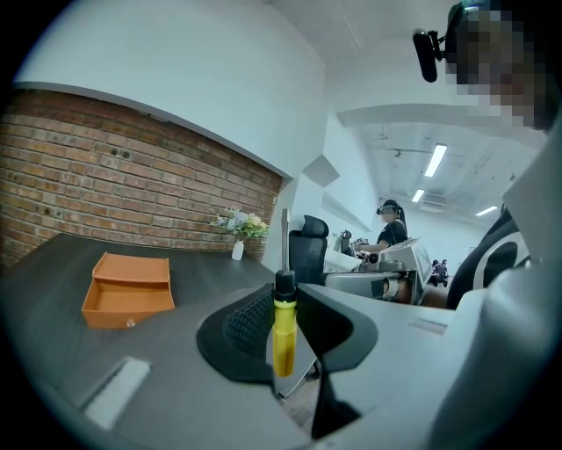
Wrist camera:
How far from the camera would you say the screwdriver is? about 10.1 centimeters
